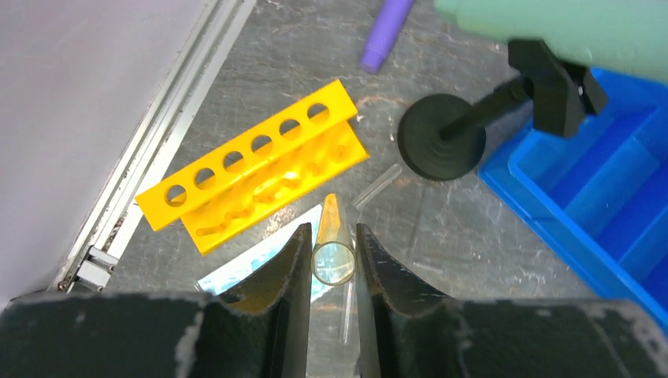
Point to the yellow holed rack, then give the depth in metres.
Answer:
[252, 169], 0.332 metres

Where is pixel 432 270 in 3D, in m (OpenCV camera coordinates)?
(0.115, 0.100, 0.422)

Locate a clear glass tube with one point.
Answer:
(334, 253)

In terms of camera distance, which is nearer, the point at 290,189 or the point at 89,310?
the point at 89,310

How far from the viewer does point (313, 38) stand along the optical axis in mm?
433

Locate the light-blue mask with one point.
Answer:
(243, 268)

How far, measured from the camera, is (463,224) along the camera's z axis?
42.7 cm

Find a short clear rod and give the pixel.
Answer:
[376, 186]

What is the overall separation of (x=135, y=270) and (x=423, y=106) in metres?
0.40

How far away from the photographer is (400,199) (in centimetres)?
42.5

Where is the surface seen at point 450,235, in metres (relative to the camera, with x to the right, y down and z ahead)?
(0.139, 0.056, 0.426)

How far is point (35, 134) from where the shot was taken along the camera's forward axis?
320mm

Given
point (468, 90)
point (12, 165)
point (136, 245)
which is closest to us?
point (12, 165)

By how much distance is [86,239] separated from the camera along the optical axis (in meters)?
0.43

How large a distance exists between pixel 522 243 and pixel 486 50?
254 mm

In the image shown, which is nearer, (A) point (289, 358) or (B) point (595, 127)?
(A) point (289, 358)

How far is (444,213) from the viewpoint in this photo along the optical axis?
427 mm

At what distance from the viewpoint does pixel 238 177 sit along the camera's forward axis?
0.33 metres

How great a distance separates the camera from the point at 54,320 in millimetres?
33

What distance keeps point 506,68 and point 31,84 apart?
1.684 feet

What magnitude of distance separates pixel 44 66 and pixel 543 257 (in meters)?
0.57
